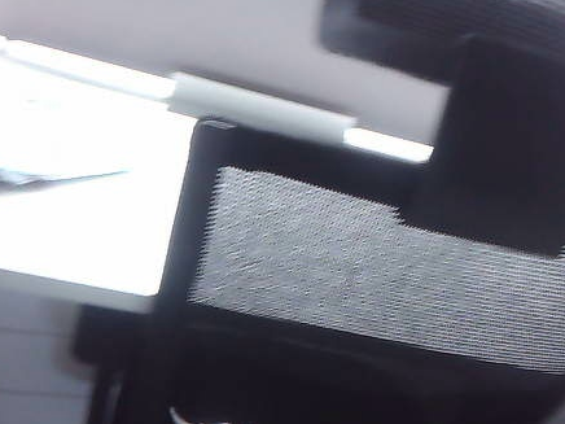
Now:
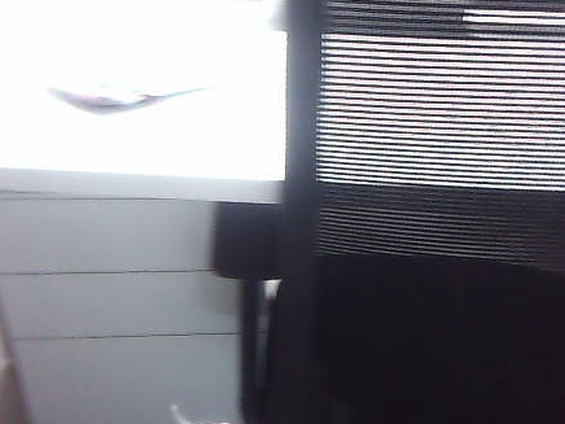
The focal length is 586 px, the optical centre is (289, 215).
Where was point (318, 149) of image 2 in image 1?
[192, 287]
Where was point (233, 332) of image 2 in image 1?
[83, 396]
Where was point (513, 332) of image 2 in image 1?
out of view
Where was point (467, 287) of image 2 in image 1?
[300, 405]
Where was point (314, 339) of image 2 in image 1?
out of view
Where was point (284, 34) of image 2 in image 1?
[178, 200]
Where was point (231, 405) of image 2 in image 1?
out of view
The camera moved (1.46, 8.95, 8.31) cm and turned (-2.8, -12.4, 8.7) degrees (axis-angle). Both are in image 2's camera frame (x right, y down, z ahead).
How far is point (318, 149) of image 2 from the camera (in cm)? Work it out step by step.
Match in image 1: (192, 287)
Lens distortion: small
Without the rotation = (192, 287) rotated by (2.8, 12.4, -8.7) degrees = (329, 262)
Parallax in y = 262 − 149 = 113 px
Pixels from centre = 262 − 215 = 47 px
Depth = (focal length × move down − pixels from centre × move ahead) ÷ parallax = (586 × 8.95 − 47 × 8.31) ÷ 113 = (5244.7 − 390.57) ÷ 113 = 4854.13 ÷ 113 = 43.0 cm
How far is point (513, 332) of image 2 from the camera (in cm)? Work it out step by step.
Match in image 1: out of view, so can't triangulate
Depth ≈ 53.6 cm
